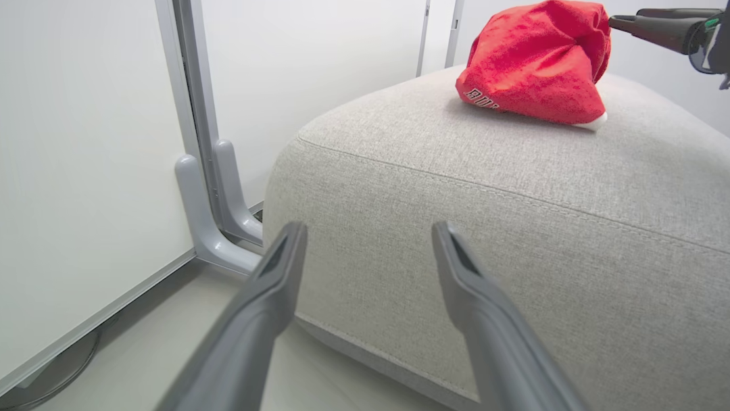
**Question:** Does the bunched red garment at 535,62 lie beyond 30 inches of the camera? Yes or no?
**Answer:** No

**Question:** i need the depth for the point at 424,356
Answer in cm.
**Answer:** About 33.5 centimeters

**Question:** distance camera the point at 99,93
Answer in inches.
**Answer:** About 15.4 inches

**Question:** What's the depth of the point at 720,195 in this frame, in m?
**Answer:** About 0.230 meters

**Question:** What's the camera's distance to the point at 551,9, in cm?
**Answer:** About 30.8 centimeters

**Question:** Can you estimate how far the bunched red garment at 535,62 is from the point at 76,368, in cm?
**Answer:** About 69.6 centimeters

